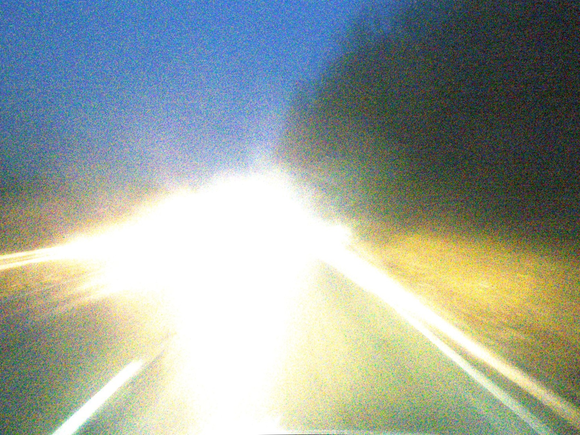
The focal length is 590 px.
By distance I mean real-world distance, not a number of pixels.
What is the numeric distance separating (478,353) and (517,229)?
254 inches

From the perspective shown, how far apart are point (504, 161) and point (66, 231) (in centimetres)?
5187

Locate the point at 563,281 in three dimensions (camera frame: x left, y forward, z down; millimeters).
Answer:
(-4040, 8561, 898)

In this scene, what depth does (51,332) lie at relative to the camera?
7880mm

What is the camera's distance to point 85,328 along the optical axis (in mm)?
8165

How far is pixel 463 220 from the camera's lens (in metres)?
17.3

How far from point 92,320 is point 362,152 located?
132 feet

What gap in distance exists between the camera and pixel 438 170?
27.4 m

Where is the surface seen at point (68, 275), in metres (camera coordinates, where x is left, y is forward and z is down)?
(5.82, 15.54, 1.45)

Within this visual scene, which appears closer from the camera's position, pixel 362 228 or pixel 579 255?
pixel 579 255

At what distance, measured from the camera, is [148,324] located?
324 inches

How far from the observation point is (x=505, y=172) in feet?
59.1

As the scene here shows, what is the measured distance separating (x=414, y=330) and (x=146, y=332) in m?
3.64

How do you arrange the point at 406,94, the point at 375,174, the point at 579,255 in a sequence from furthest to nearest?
the point at 375,174
the point at 406,94
the point at 579,255

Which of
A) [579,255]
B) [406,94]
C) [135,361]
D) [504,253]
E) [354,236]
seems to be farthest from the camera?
[354,236]

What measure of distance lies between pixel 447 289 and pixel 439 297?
1.30 m

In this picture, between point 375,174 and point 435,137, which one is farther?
point 375,174

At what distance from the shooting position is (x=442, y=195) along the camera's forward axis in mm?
27913

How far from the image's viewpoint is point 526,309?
331 inches

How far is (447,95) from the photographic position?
24.4 metres

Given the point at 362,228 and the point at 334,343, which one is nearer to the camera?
the point at 334,343

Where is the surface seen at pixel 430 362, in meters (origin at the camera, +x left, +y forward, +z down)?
(-1.53, 6.31, 1.50)

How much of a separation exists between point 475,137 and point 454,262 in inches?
425
